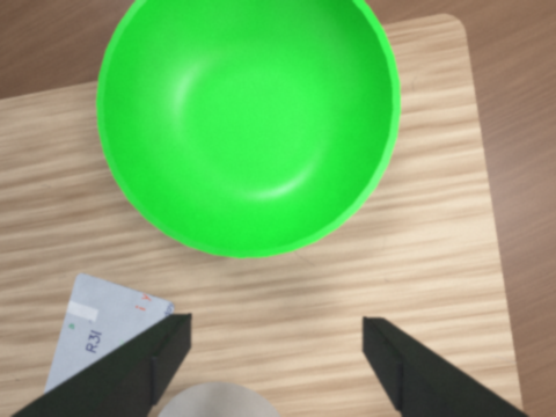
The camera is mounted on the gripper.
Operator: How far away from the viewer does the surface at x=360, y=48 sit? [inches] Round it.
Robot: 5 in
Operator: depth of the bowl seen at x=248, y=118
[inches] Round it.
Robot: 6 in
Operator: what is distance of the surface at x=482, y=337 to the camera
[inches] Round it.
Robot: 6 in
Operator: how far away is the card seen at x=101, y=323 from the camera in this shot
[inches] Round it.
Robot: 6 in
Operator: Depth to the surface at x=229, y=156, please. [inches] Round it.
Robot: 6 in
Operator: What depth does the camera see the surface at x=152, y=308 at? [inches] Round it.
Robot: 6 in
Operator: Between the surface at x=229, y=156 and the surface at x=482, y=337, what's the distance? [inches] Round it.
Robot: 6 in
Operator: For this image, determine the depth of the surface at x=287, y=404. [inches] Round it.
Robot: 6 in
